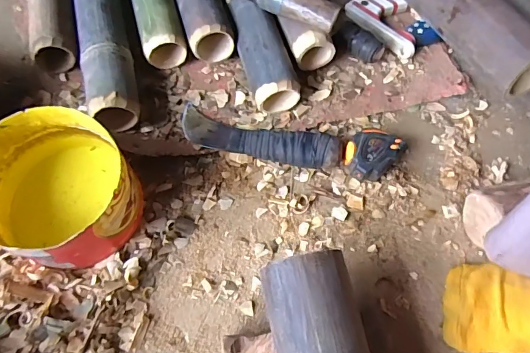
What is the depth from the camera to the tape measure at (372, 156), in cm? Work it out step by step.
Edge pixels: (344, 151), (406, 151)
Actual size across the line of sight: about 7.7 cm
Size in pixels = 406 - 344 = 62 px
Focal length: about 420 px
Depth = focal length * actual size / size in pixels = 420 * 7.7 / 62 = 52.2 cm
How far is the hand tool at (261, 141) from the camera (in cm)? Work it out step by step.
Edge pixels: (181, 122), (342, 158)
Actual size across the line of sight: about 20.6 cm
Size in pixels = sqrt((342 - 181)^2 + (158 - 122)^2) = 165 px
Depth = focal length * actual size / size in pixels = 420 * 20.6 / 165 = 52.4 cm
